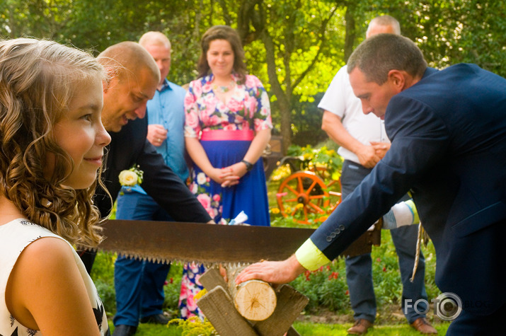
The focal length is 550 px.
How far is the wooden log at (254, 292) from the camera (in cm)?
314.3
